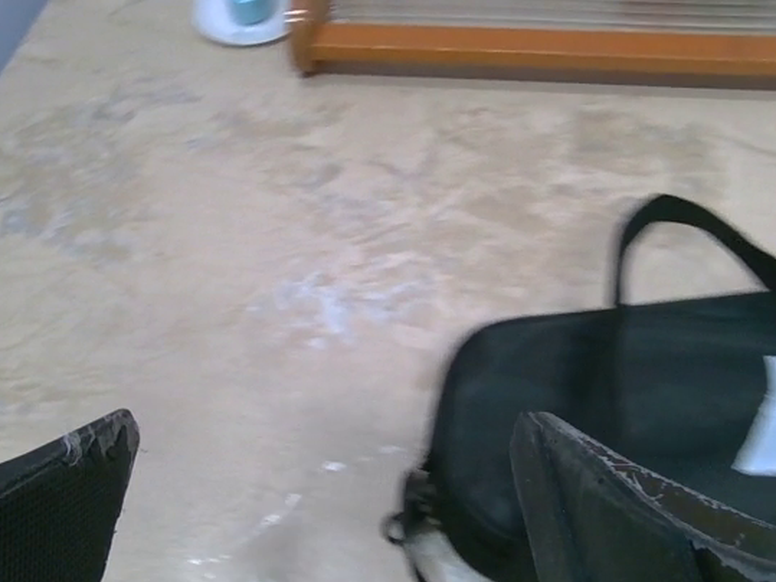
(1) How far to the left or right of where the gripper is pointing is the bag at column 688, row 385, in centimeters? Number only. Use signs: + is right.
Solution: 12
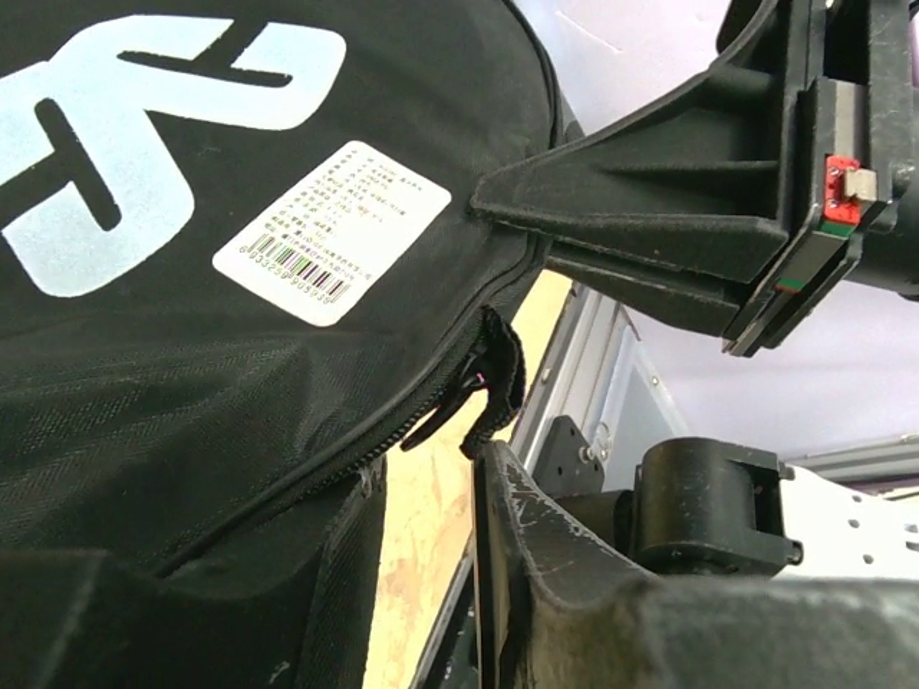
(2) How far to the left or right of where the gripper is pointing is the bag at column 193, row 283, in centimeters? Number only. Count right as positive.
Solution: -6
